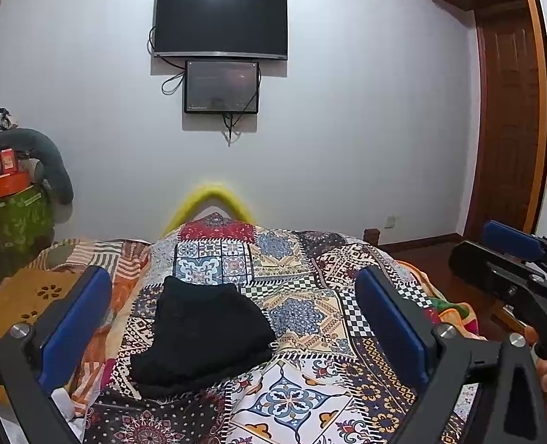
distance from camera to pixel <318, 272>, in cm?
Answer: Approximately 83.2cm
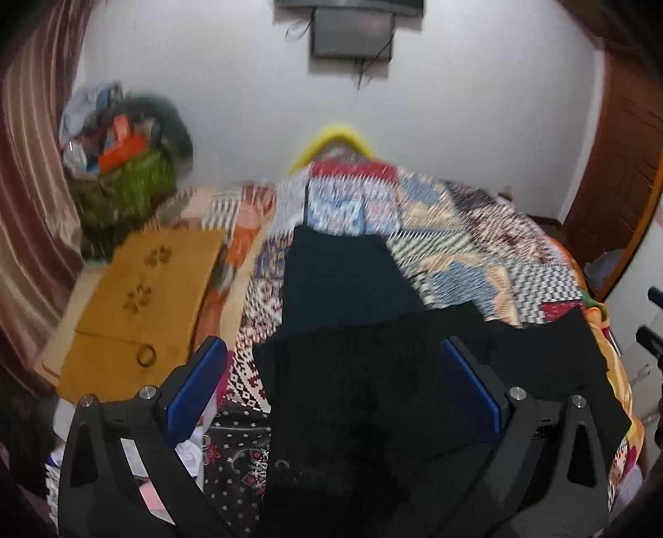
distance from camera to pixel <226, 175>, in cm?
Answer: Approximately 136.6cm
